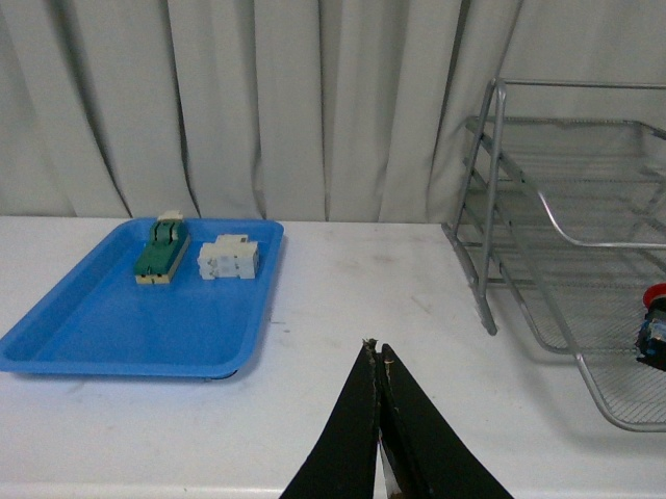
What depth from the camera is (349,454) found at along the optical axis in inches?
2.55

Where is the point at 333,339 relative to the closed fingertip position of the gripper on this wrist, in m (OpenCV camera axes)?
(-0.008, 0.076, 0.383)

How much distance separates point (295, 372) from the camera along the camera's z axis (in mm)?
440

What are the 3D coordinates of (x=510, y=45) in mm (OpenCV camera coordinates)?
(242, -286, 559)

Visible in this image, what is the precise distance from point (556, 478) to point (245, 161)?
559 mm

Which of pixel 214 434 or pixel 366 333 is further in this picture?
pixel 366 333

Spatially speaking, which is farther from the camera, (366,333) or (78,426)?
(366,333)

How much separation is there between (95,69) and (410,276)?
1.743 ft

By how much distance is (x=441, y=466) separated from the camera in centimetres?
6.3

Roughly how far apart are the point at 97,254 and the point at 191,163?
19.7cm

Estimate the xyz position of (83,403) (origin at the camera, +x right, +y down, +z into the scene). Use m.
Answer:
(-0.246, 0.147, 0.406)

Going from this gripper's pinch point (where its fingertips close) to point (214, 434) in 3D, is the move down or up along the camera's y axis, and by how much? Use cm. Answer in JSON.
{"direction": "down", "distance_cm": 14.1}

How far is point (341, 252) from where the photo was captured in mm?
651

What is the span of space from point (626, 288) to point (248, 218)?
57.8 cm

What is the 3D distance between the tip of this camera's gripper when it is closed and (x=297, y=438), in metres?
0.311

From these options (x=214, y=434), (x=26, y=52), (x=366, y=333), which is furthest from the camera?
(x=26, y=52)

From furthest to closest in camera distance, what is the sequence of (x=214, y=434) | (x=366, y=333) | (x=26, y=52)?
(x=26, y=52), (x=366, y=333), (x=214, y=434)

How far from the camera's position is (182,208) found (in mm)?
707

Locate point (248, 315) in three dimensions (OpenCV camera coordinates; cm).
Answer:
(-10.5, 7.5, 51.9)

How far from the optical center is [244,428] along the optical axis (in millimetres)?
381

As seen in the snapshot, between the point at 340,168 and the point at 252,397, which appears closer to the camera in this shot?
the point at 252,397

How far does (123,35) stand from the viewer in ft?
1.808

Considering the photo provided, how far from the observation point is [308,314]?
523 mm

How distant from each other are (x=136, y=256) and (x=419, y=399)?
0.629 m

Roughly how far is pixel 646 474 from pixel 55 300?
621mm

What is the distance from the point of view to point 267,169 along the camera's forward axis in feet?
2.167

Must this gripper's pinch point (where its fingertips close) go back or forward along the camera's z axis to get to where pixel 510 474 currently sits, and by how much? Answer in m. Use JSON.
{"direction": "forward", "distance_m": 0.246}
